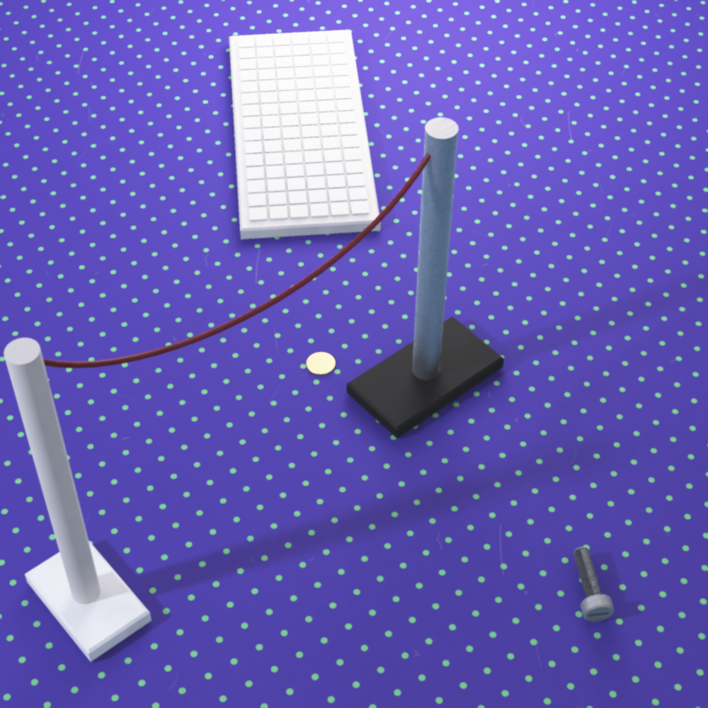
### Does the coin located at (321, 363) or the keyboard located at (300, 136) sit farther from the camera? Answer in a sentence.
The keyboard is further away.

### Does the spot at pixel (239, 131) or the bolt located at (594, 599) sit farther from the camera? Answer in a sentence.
The spot at pixel (239, 131) is further away.

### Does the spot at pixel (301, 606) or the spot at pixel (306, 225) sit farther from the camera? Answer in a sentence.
The spot at pixel (306, 225) is further away.

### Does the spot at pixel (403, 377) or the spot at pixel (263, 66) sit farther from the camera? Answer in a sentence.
The spot at pixel (263, 66) is further away.

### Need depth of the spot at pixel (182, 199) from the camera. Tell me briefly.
Maybe 132 cm.

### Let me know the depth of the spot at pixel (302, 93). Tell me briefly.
Roughly 140 cm from the viewpoint.

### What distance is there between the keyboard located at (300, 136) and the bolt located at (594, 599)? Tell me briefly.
About 58 cm.

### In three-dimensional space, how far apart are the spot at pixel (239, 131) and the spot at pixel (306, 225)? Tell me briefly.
Looks like 15 cm.

